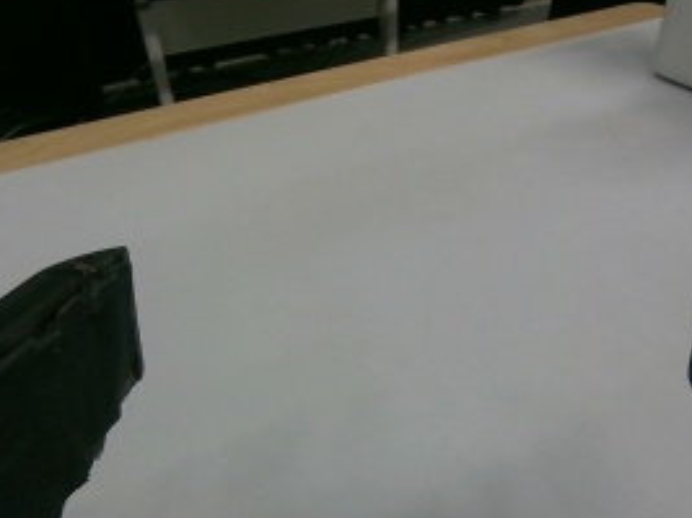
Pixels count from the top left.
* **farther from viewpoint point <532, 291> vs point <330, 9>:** point <330, 9>
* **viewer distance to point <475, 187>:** 31.7cm
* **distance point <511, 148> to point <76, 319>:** 31.8cm
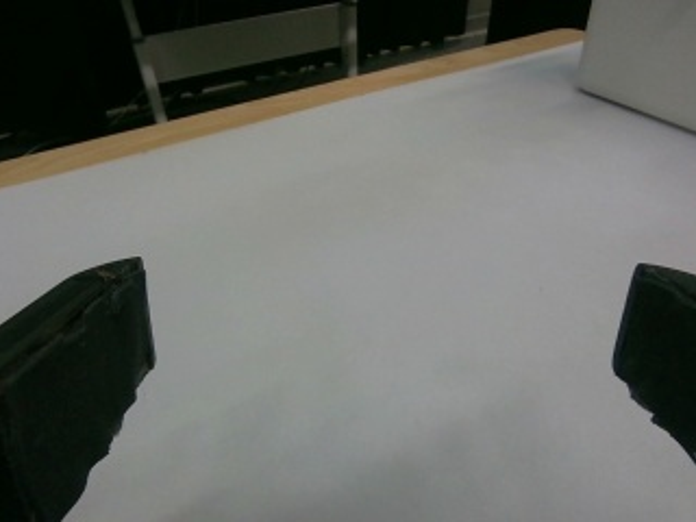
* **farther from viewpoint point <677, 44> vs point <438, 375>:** point <677, 44>
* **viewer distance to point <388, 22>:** 232.1cm
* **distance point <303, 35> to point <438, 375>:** 176.4cm
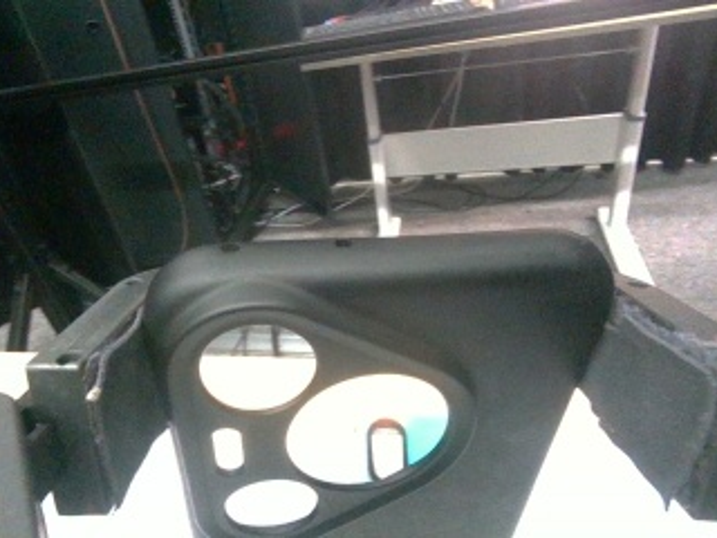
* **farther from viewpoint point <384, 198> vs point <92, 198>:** point <384, 198>
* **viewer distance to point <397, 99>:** 162.3cm
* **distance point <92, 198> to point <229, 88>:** 82.4cm
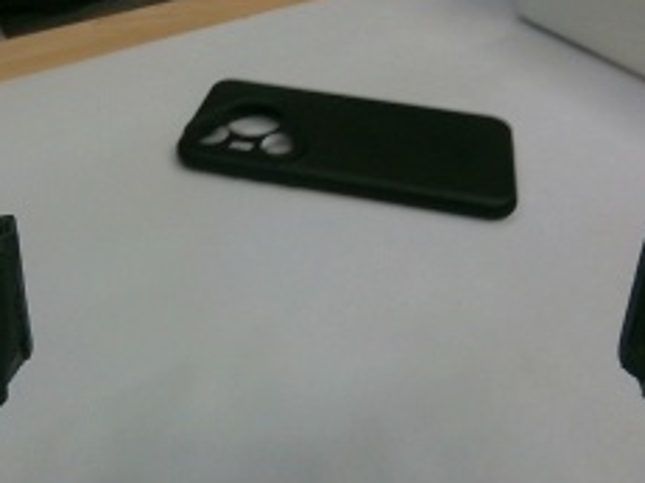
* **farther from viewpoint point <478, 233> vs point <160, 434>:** point <478, 233>
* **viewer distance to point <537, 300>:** 25.3cm
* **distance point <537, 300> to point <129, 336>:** 16.2cm
